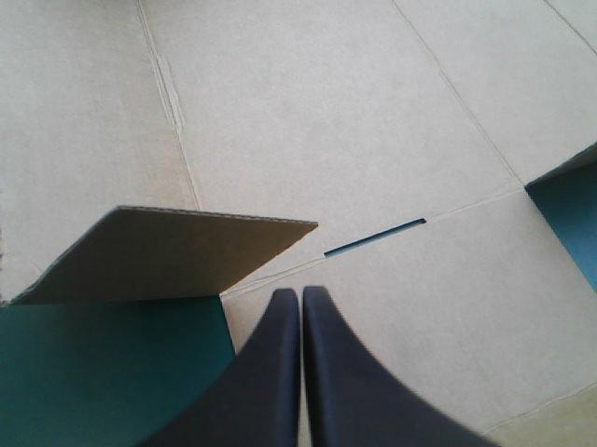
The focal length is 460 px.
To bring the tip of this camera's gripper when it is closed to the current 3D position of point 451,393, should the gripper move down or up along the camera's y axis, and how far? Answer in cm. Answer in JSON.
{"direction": "down", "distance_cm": 6.3}

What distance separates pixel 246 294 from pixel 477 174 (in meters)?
0.158

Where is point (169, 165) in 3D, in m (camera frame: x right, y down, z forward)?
(-0.079, -0.022, 0.292)

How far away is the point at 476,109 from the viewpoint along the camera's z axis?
31.0cm

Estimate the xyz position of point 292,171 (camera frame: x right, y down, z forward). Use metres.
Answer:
(-0.002, -0.018, 0.289)

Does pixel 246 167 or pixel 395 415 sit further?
pixel 246 167

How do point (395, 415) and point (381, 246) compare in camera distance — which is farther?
point (381, 246)

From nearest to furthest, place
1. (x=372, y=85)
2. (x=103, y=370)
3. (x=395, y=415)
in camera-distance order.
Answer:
1. (x=395, y=415)
2. (x=103, y=370)
3. (x=372, y=85)

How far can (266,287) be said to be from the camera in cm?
25.4

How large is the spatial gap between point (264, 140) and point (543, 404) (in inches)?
8.29

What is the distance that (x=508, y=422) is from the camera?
222 mm

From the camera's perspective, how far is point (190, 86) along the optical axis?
322mm

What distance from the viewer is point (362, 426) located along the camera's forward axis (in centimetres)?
6.2

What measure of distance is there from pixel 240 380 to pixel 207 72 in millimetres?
284

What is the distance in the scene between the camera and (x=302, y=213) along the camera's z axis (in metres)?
0.275

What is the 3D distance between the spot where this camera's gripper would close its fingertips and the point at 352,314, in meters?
0.133

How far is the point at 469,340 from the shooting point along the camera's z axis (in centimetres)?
24.0

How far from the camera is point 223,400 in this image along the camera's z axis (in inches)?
2.76

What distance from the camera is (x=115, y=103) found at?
31.5cm

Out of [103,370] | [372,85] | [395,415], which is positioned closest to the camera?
[395,415]

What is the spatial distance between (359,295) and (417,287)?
3.2cm

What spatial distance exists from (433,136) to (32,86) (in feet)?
0.900

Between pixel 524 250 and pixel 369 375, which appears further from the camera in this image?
pixel 524 250

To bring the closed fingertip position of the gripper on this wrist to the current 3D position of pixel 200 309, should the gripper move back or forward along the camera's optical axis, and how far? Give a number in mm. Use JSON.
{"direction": "forward", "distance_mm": 127}

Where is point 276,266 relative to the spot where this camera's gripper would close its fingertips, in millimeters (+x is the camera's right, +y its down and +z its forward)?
(-12, 6, 140)

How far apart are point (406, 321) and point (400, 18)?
9.02 inches

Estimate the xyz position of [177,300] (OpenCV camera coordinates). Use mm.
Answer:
(-63, 54, 250)
